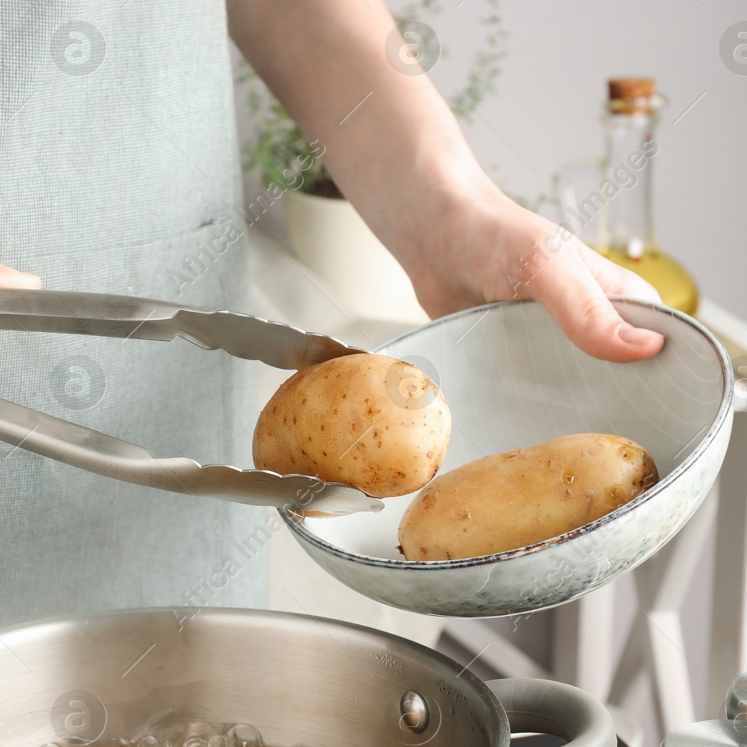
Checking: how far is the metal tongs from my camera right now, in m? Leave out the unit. 0.681
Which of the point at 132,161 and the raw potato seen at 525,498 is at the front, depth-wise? raw potato seen at 525,498
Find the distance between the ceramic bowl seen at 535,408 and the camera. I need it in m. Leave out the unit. 0.801
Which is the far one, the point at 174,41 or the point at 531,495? point at 174,41
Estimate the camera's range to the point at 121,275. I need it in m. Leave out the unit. 0.858
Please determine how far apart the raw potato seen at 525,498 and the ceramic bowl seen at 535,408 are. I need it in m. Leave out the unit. 0.091
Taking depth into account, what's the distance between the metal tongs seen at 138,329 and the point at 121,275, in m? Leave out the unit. 0.183
